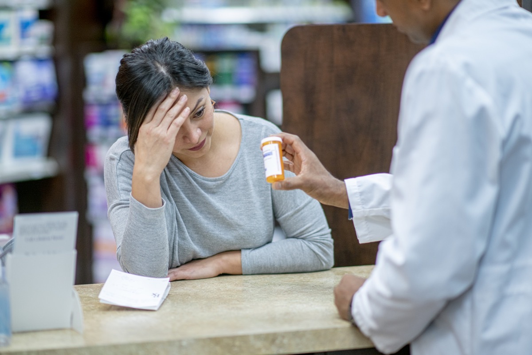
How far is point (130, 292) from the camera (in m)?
2.314
